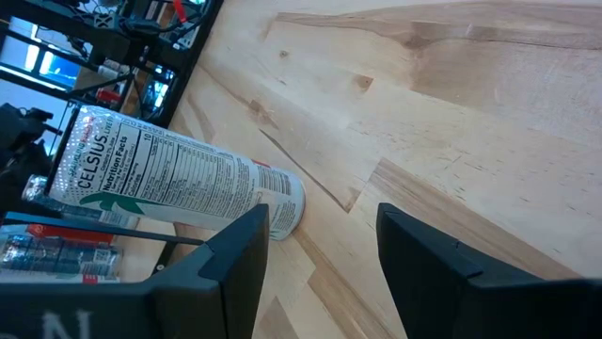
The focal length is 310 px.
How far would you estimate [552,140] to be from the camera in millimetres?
130

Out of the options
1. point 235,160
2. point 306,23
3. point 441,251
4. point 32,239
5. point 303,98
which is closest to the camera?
point 441,251

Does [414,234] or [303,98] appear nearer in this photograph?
[414,234]

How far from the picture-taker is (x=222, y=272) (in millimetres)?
62

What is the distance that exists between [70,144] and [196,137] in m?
0.363

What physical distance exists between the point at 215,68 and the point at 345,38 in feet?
1.099

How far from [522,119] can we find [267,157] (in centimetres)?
21.8

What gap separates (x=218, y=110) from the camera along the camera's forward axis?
0.462 meters

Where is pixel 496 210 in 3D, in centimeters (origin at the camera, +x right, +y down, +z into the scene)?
(9.1, 1.8, 14.0)

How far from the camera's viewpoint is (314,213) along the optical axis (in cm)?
23.4

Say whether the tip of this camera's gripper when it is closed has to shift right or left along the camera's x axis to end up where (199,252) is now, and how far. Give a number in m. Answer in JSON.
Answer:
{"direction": "left", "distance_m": 0.033}

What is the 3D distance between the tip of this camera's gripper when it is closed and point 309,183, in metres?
0.139

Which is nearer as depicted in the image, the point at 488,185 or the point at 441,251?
the point at 441,251

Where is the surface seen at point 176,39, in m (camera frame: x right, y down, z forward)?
(-0.256, -0.274, 0.633)

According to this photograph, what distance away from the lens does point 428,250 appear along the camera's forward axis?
0.070 meters

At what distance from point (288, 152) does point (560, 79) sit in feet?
0.648

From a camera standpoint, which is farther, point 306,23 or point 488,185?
point 306,23

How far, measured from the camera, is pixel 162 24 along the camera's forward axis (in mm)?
636

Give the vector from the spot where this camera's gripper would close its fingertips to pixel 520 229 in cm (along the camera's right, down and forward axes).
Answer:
(8.5, 0.7, 2.2)

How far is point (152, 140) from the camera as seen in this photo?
0.172 m

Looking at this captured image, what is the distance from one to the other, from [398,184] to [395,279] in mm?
103

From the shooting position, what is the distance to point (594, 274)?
0.363ft

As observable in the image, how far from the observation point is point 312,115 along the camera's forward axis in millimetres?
269

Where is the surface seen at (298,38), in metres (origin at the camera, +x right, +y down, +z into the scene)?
(-0.001, -0.143, 0.328)

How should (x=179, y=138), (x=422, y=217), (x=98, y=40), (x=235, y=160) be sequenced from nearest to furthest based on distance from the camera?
(x=422, y=217), (x=179, y=138), (x=235, y=160), (x=98, y=40)

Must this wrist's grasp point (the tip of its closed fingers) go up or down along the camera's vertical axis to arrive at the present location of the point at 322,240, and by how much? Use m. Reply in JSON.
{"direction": "down", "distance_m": 0.031}

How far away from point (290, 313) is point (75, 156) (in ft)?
0.556
